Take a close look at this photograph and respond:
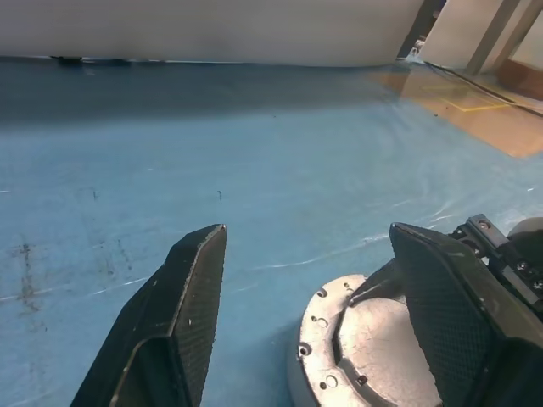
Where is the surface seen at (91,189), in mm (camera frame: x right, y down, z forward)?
(-153, -15, 281)

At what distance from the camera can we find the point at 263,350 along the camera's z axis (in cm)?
19.7

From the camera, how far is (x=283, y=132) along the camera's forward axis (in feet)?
1.426

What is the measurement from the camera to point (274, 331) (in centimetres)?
20.8

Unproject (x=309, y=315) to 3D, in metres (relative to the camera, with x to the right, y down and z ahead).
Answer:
(0.020, 0.057, 0.175)

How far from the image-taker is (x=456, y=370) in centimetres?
7.0

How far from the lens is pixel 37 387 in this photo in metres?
0.161

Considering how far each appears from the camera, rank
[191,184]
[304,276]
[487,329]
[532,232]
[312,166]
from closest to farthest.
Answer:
1. [487,329]
2. [532,232]
3. [304,276]
4. [191,184]
5. [312,166]

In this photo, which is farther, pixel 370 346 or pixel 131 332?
pixel 370 346

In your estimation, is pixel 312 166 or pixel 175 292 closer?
pixel 175 292

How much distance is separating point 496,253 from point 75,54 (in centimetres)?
54.8

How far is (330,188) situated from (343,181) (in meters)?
0.027

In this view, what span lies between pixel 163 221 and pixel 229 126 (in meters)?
0.190

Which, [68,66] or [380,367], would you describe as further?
[68,66]

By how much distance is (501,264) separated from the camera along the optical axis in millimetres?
161

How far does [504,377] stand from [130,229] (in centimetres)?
24.6

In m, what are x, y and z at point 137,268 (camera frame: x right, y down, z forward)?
(-0.091, 0.042, 0.227)

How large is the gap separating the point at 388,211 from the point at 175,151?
230mm

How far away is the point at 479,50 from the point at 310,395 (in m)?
1.142

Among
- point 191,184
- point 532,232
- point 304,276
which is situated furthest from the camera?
point 191,184

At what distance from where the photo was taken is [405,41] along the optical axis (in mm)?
874

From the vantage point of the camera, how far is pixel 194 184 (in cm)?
31.3

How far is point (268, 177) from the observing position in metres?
0.346
